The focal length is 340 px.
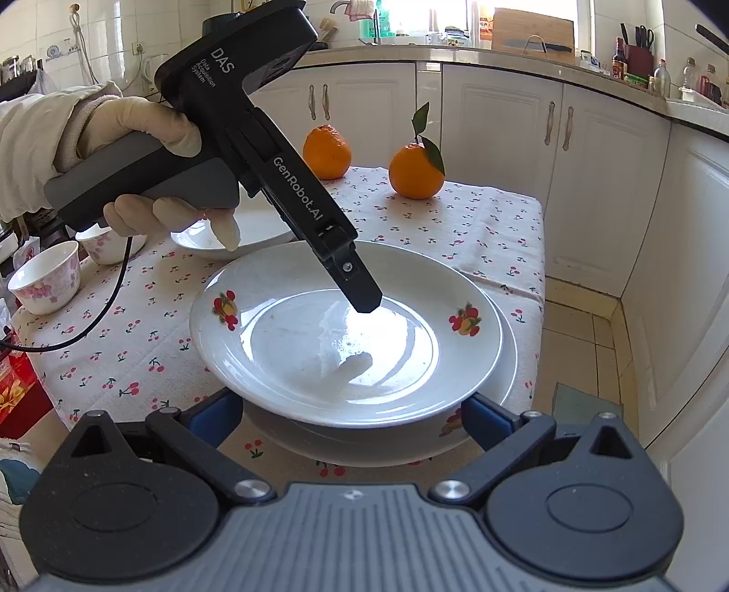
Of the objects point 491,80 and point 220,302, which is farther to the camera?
point 491,80

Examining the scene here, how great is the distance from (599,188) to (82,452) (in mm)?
1219

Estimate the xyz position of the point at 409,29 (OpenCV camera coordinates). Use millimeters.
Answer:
(270, -1344, 1175)

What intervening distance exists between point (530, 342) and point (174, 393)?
266mm

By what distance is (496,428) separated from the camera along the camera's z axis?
0.099 meters

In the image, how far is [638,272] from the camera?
83.7 centimetres

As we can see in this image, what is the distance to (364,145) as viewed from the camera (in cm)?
114.5

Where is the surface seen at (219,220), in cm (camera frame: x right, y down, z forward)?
(-8.2, -5.7, 19.2)

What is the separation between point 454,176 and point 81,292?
1101 millimetres

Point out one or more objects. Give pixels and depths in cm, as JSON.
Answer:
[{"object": "cherry-print tablecloth", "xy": [479, 228], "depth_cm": 38.5}]

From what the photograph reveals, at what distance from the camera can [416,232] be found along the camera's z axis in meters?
0.387

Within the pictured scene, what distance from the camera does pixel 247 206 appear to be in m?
0.442

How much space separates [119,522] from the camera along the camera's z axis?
0.129 ft

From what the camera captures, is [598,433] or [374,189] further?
[374,189]

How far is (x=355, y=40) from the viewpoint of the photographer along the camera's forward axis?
4.182 ft

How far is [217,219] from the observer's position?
0.631 feet

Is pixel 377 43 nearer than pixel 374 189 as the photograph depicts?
No

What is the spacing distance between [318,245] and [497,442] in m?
0.106
